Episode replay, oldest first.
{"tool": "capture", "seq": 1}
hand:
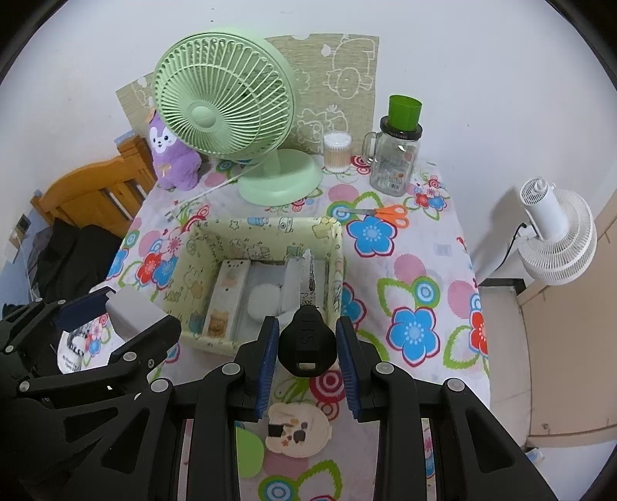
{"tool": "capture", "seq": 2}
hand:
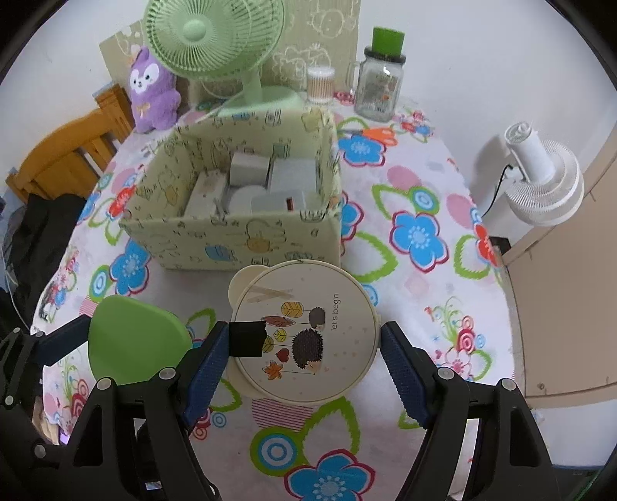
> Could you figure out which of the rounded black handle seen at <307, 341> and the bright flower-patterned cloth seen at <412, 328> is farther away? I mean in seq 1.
the bright flower-patterned cloth
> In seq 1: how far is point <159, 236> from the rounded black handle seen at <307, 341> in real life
about 451 mm
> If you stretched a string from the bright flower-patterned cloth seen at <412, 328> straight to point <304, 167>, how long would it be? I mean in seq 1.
about 362 mm
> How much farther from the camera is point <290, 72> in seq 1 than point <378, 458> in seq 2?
40 mm
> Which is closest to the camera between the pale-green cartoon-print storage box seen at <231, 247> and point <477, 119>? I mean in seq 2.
the pale-green cartoon-print storage box seen at <231, 247>
